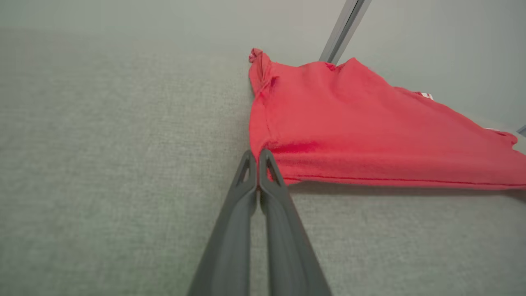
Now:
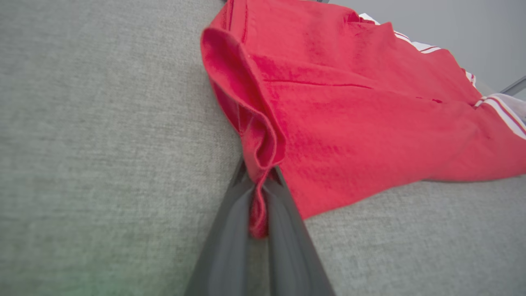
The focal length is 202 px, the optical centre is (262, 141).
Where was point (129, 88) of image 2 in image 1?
[192, 218]
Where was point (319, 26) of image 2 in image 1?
[345, 112]
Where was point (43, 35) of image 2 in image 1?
[114, 165]
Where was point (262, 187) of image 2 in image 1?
moved
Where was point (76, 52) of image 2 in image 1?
[144, 182]
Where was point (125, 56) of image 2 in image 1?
[185, 180]
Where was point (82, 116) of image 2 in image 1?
[157, 258]
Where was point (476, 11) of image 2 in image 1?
[485, 56]
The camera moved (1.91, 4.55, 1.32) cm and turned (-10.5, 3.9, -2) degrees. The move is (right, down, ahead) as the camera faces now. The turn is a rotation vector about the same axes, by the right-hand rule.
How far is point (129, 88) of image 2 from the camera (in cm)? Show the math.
Match in image 1: (192, 218)
Lens distortion: small
With the camera's turn undone = (192, 218) rotated by (10.5, -3.9, 2) degrees = (178, 177)
Shift in y = 177 − 88 = 89 px
Pixels from centre = 177 − 141 = 36 px
Depth = (focal length × move down − pixels from centre × move ahead) ÷ shift = (202 × 4.55 − 36 × 1.32) ÷ 89 = (919.1 − 47.52) ÷ 89 = 871.58 ÷ 89 = 9.8 cm
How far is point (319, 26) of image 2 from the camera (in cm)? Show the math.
Match in image 1: (345, 112)
Lens distortion: small
With the camera's turn undone = (345, 112) rotated by (10.5, -3.9, 2) degrees = (334, 77)
Shift in y = 77 − 26 = 51 px
Pixels from centre = 77 − 141 = -64 px
Depth = (focal length × move down − pixels from centre × move ahead) ÷ shift = (202 × 4.55 − (-64) × 1.32) ÷ 51 = (919.1 − (-84.48)) ÷ 51 = 1003.58 ÷ 51 = 19.7 cm
